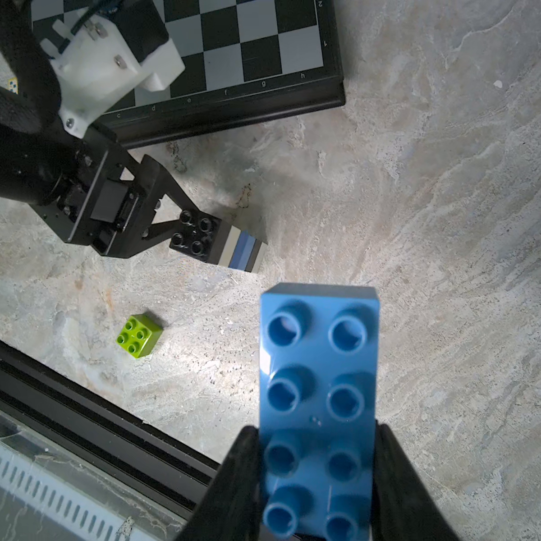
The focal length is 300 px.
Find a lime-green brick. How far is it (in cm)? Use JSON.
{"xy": [140, 336], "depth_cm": 32.2}
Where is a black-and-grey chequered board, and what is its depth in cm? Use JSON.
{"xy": [244, 42], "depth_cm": 30.2}
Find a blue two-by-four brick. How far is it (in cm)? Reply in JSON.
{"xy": [319, 374], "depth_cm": 7.6}
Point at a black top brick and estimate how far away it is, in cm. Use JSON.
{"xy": [197, 231], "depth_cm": 27.4}
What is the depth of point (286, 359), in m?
0.076
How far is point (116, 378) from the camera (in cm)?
34.3
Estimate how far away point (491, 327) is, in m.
0.306
